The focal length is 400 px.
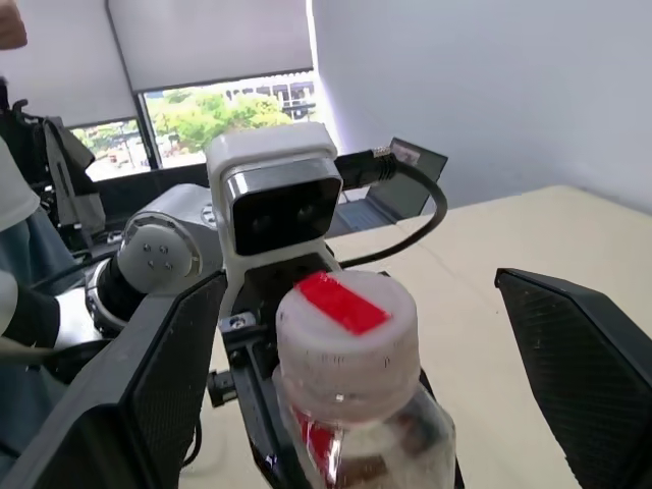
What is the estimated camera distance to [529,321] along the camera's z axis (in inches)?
3.47

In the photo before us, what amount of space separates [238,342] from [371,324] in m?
0.07

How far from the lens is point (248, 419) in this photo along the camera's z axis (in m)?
0.13

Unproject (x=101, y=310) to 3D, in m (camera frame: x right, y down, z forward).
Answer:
(-0.149, 0.045, 0.271)

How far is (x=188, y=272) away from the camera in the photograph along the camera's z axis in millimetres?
232

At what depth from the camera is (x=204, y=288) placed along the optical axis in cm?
8.8

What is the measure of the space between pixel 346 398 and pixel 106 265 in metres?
0.24

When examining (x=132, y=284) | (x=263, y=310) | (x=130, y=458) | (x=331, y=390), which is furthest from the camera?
(x=132, y=284)

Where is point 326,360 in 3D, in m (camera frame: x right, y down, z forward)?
(0.001, 0.024, 0.083)

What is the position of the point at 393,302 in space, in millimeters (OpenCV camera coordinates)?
(17, 13, 93)

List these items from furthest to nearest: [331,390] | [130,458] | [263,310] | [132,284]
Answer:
[132,284] → [263,310] → [331,390] → [130,458]

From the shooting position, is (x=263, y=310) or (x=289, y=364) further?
(x=263, y=310)

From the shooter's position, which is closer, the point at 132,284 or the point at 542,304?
the point at 542,304

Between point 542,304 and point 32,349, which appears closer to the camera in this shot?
point 542,304

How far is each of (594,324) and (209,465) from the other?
12.24 inches

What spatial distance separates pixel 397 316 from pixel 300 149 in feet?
0.23

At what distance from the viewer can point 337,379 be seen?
84mm

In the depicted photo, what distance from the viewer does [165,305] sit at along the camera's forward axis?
7.7 centimetres

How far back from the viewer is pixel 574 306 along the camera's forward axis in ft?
0.24

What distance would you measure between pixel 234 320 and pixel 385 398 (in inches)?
3.30

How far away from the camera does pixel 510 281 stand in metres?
0.10

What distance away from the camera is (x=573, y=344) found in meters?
0.07

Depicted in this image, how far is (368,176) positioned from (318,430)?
0.330 feet
